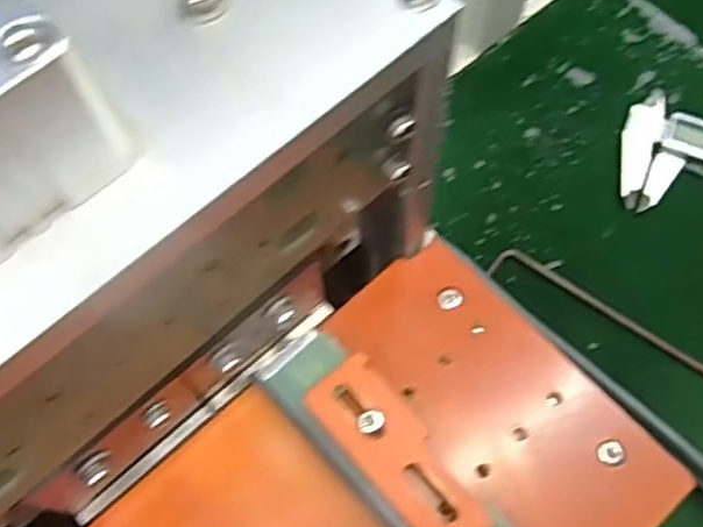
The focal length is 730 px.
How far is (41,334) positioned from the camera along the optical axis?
0.153m

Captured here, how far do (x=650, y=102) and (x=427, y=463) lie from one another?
0.298 metres

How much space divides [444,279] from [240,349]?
91 millimetres

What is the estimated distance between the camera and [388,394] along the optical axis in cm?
26.9

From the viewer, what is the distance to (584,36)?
48.0cm

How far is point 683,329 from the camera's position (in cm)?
39.9

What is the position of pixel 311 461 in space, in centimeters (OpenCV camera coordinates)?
(-1.5, 7.4, 27.0)

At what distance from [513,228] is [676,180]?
10.0cm

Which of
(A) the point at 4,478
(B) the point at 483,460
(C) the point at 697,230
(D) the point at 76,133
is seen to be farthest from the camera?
(C) the point at 697,230

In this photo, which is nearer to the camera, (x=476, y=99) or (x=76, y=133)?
(x=76, y=133)

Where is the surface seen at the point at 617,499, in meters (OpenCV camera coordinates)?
(0.097, 0.086, 0.263)

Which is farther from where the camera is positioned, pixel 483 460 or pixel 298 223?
pixel 483 460

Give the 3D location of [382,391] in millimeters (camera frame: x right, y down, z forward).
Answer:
(11, 47, 269)

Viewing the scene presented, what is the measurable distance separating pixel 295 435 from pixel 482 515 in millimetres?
74

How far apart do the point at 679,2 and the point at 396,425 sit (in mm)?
378

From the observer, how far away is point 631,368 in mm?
396

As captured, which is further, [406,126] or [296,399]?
[296,399]

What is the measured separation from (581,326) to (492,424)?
0.498 feet

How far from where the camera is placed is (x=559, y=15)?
490mm

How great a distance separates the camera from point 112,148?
16.1 centimetres

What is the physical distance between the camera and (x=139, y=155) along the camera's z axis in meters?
0.171

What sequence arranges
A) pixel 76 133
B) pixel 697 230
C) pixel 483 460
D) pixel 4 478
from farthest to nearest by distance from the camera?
pixel 697 230
pixel 483 460
pixel 4 478
pixel 76 133

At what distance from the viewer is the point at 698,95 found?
1.509 feet
